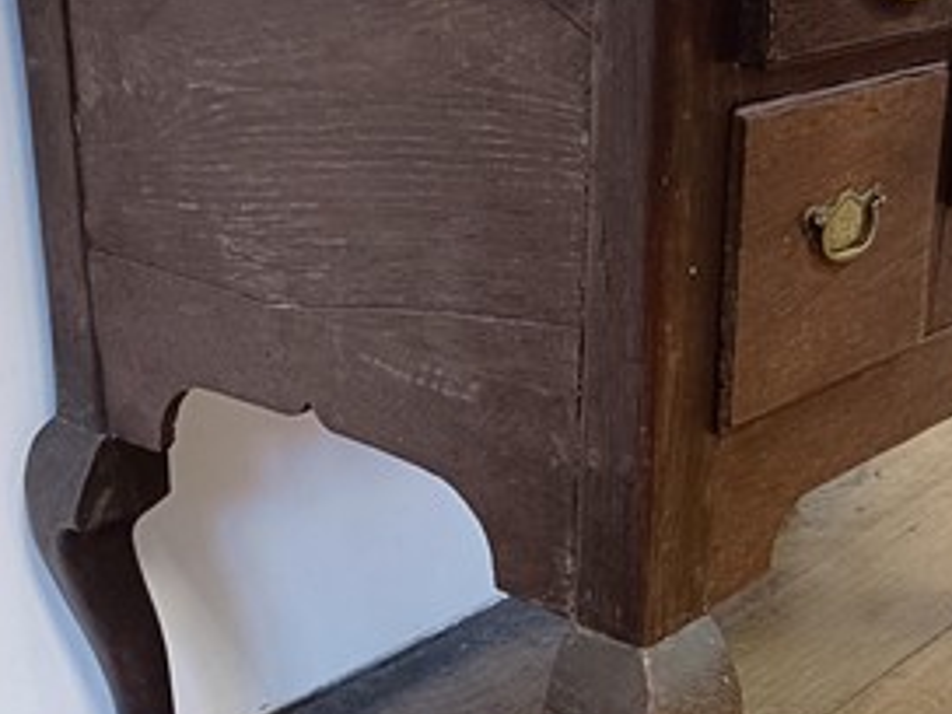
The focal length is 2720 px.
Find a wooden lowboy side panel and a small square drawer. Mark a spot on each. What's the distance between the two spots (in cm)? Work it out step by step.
Wooden lowboy side panel: pixel (337, 29), depth: about 158.6 cm
Small square drawer: pixel (827, 236), depth: about 154.9 cm
Offset across the image: about 30.6 cm
Depth offset = 158.6 - 154.9 = 3.7 cm
Straight-line distance = sqrt(offset across the image^2 + depth offset^2) = sqrt(30.6^2 + 3.7^2) = 30.8 cm
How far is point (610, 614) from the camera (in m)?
1.565
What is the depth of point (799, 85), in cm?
151.6
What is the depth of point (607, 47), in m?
1.446
